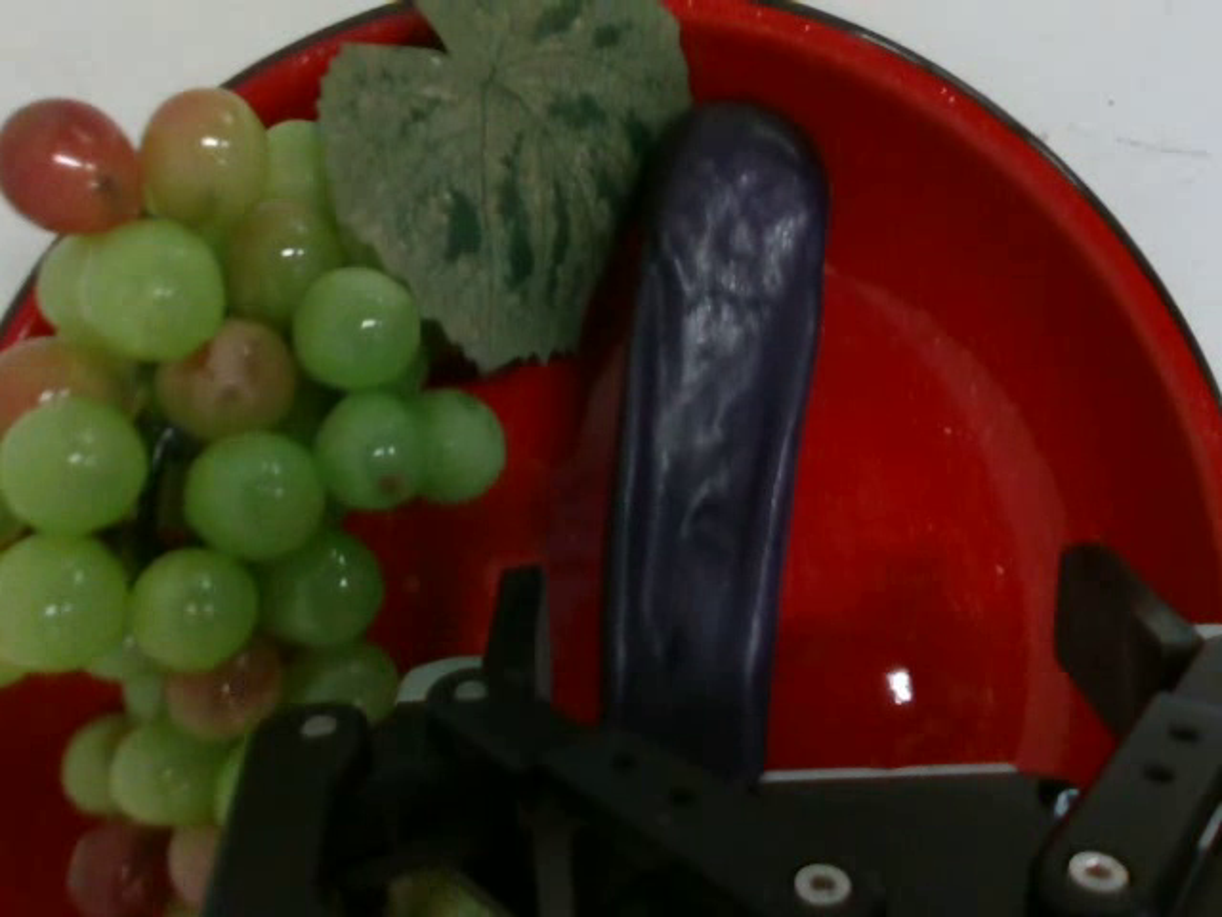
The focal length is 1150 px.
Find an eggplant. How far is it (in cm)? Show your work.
Pixel: (728, 316)
Edge pixels: (621, 427), (799, 450)
Span in pixels = sqrt((799 - 621)**2 + (450 - 427)**2) = 179 px
Actual span ~ 3.2 cm
Distance from the camera = focal length * actual span / span in pixels = 1150 * 3.2 / 179 = 20.6 cm
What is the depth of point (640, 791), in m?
0.11
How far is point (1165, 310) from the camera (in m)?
0.21
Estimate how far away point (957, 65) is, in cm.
25.6
